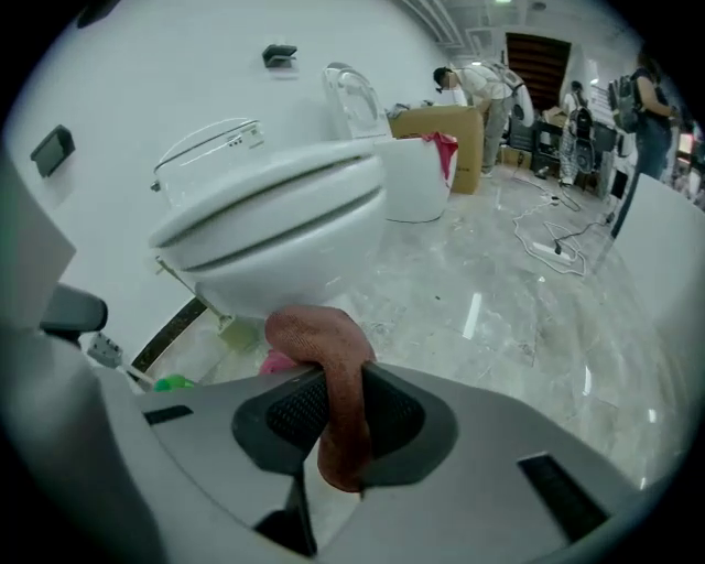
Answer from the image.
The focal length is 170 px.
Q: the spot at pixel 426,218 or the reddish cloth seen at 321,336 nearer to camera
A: The reddish cloth seen at 321,336.
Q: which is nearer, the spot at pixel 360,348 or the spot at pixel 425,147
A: The spot at pixel 360,348.
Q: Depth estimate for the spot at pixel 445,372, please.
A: Around 344 mm.
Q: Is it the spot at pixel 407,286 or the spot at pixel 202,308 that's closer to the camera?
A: The spot at pixel 407,286.
